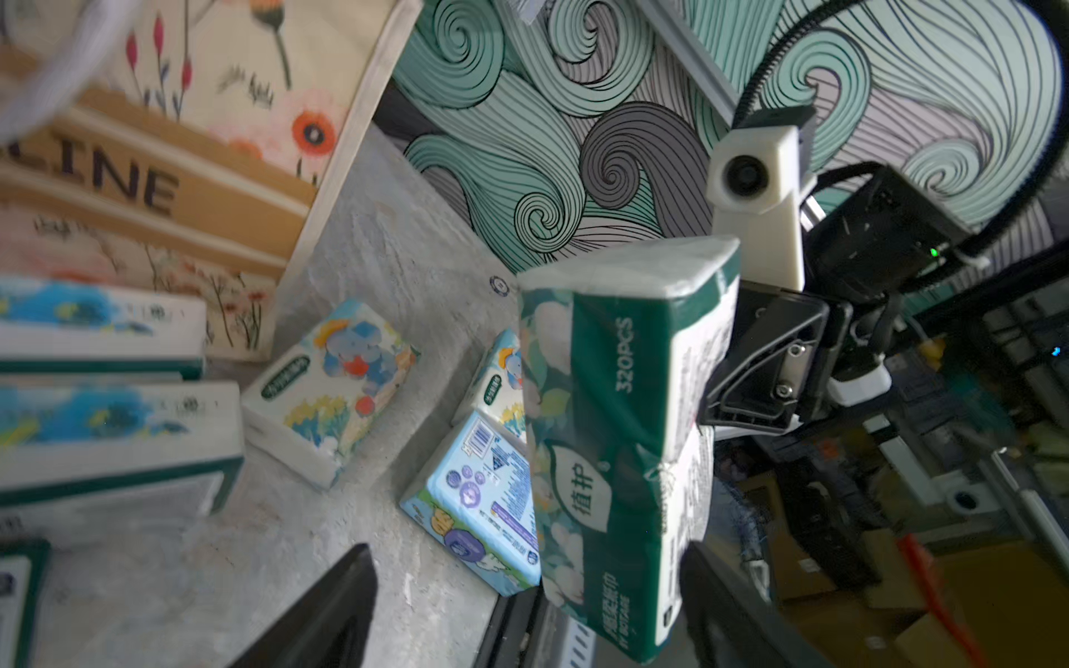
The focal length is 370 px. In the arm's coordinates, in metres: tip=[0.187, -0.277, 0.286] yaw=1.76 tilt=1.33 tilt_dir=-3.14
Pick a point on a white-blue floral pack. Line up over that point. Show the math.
White-blue floral pack: pixel (313, 402)
Where the gripper would land: below the picture
Offset right in the picture: about -0.055 m
Offset up in the picture: about 0.148 m
Picture right, in the arm's axes = (cos(yaw), sin(yaw)) = (cos(1.76), sin(1.76)) = (-0.188, 0.982)
Picture up, in the arm's axes = (-sin(yaw), cos(yaw)) = (-0.982, -0.188)
Move = offset right * picture right + offset up * picture up = -0.055 * (-0.188, 0.982) + 0.148 * (-0.982, -0.188) = (-0.135, -0.082) m
New position = tip + move = (0.187, -0.277) + (-0.135, -0.082) = (0.052, -0.359) m
Distance to move = sqrt((-0.135)^2 + (-0.082)^2) = 0.158 m
Already lined up (within 0.02 m)? 0.158 >= 0.02, so no
